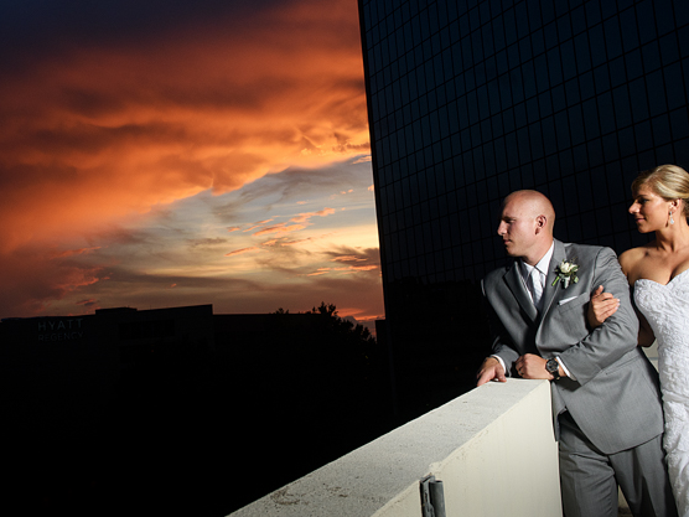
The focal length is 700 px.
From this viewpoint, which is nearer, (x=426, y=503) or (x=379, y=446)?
(x=426, y=503)

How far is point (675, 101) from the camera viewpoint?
43433mm

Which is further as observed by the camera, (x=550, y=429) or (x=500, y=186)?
(x=500, y=186)

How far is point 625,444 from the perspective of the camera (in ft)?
11.6

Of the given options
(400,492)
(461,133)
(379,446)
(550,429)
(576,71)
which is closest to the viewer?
(400,492)

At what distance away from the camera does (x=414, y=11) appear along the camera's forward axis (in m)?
61.1

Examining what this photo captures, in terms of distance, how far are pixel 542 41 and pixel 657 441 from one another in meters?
51.7

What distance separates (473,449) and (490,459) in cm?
24

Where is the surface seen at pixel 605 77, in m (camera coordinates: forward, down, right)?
(47.29, -12.10, 17.28)

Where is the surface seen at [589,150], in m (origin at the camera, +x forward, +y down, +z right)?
(48.52, -7.40, 16.56)

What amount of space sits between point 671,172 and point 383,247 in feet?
208

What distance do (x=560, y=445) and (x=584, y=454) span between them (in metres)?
0.12

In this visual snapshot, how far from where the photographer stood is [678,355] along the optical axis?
3.97 meters

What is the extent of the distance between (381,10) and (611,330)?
65.7m

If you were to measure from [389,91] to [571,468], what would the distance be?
6360 cm

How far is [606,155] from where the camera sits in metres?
47.5

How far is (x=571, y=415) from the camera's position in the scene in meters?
3.54

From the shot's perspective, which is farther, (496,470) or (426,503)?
(496,470)

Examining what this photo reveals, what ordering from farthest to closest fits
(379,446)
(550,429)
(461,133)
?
(461,133) > (550,429) > (379,446)

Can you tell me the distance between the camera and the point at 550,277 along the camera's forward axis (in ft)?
12.1

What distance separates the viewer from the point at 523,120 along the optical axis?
174ft

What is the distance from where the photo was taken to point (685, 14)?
4227 cm

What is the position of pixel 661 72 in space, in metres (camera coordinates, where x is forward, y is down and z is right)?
(44.07, -11.52, 19.44)
